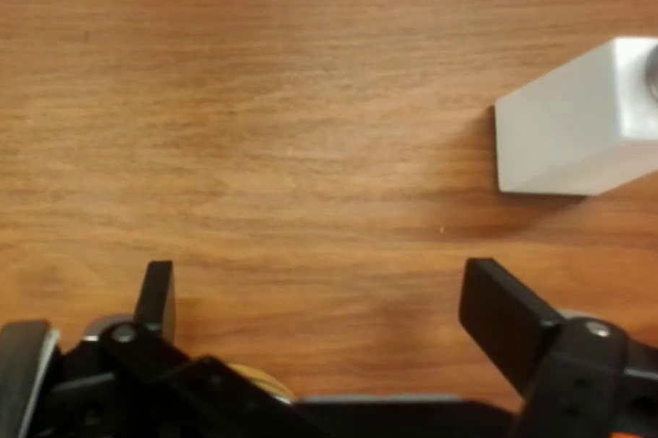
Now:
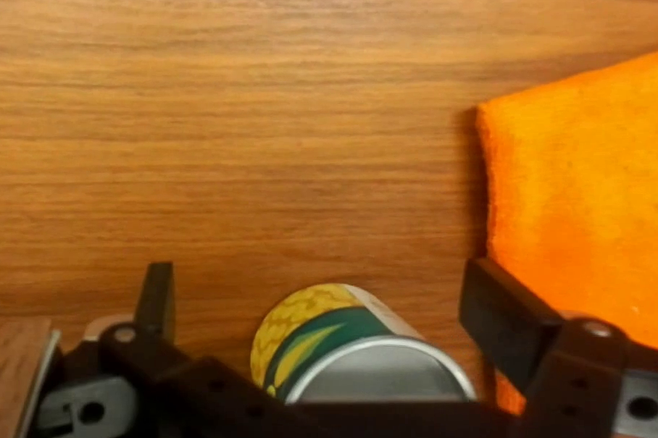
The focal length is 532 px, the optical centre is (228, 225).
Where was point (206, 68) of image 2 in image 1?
[264, 357]
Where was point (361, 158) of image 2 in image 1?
out of view
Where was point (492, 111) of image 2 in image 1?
hidden
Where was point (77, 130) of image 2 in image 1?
hidden
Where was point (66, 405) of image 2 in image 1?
on the gripper
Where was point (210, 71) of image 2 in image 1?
[268, 360]
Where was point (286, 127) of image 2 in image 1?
hidden
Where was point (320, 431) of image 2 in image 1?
on the gripper
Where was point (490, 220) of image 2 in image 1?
out of view
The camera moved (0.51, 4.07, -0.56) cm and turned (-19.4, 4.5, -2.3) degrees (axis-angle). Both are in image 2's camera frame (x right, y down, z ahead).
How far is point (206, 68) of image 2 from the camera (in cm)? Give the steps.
In image 1: (264, 357)
Lens distortion: small
Corrected for the turn = (264, 357) rotated by (19.4, -4.5, 2.3) degrees = (220, 174)
Parallax in y = 174 - 68 = 106 px
Pixels from centre = 174 - 225 = -51 px
Depth = (focal length × move down - pixels from centre × move ahead) / parallax = (532 × 4.07 - (-51) × (-0.56)) / 106 = (2165.24 - 28.56) / 106 = 2136.68 / 106 = 20.2 cm
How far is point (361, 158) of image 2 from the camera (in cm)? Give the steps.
In image 1: out of view, so can't triangulate
Depth by eye ≈ 21.1 cm
